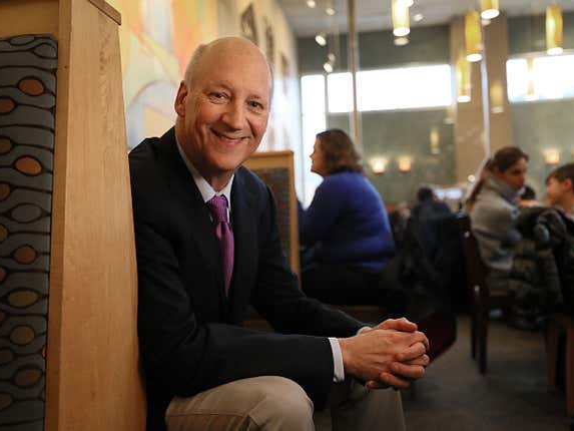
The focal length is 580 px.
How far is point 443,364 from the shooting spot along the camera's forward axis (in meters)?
3.62

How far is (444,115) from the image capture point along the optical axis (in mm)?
10486

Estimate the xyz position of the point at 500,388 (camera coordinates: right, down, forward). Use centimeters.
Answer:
(112, 91, 306)

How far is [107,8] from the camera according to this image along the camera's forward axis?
102cm

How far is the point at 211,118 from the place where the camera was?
1221 millimetres

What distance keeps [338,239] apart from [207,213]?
76.9 inches

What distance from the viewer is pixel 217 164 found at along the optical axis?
1.23m

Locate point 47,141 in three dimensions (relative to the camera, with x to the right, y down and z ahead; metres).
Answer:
(-0.36, -0.11, 0.87)

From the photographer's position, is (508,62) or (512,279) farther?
(508,62)

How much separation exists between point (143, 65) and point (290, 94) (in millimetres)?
6243

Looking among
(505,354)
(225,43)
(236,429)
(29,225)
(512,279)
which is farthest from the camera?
(505,354)

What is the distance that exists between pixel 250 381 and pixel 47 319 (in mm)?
386

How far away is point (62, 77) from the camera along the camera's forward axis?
2.93 feet

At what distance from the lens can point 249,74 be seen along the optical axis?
1.22 meters

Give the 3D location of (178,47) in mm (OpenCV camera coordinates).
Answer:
(-721, -1118, 3874)

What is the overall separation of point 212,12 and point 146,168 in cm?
400

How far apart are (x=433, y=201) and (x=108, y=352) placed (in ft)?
10.6

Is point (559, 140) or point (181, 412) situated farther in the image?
point (559, 140)

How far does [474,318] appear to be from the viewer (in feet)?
11.9

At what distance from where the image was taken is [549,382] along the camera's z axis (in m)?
3.12

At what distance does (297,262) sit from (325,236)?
0.27 meters

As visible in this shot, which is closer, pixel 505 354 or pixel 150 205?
pixel 150 205

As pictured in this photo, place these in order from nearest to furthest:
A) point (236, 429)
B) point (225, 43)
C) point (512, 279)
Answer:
point (236, 429)
point (225, 43)
point (512, 279)
